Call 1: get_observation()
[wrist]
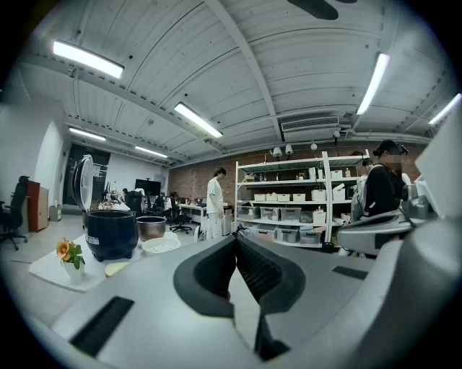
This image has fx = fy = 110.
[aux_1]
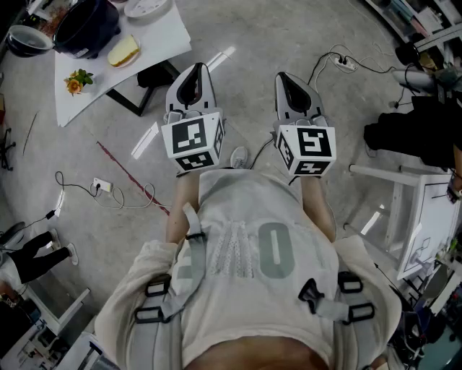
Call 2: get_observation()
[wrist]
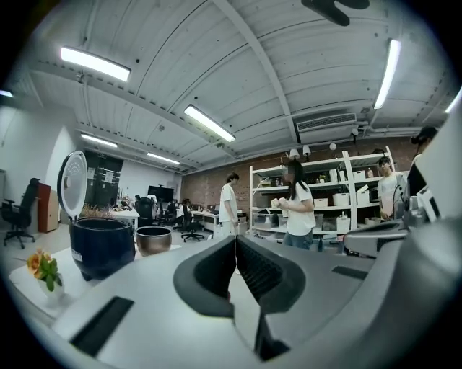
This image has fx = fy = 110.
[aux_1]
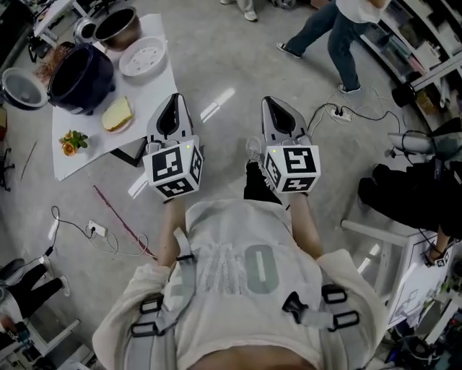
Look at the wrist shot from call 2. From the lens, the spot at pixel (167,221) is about 13 feet away.
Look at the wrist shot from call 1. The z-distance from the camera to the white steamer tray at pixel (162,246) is 2 feet.
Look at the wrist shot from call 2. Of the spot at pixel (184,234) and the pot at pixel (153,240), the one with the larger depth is the spot at pixel (184,234).
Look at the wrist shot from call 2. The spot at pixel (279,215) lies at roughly 7 feet from the camera.
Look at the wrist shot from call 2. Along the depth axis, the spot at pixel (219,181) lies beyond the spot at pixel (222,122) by 5 feet.
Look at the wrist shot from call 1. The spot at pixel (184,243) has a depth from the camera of 7 feet.
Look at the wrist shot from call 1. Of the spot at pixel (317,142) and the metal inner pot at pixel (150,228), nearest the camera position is the metal inner pot at pixel (150,228).
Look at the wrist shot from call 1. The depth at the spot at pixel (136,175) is 13 feet.
